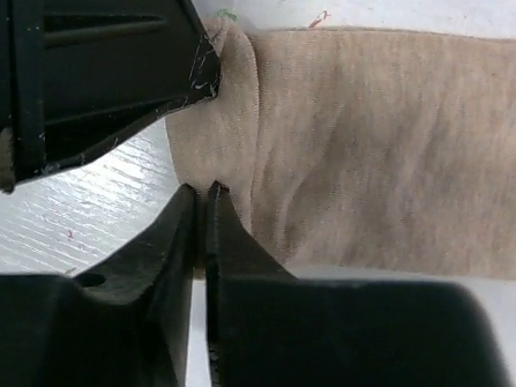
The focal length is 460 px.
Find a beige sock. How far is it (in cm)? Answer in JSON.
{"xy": [406, 150], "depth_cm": 14.5}
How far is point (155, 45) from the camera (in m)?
0.112
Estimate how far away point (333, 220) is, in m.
0.149
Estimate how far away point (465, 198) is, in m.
0.145
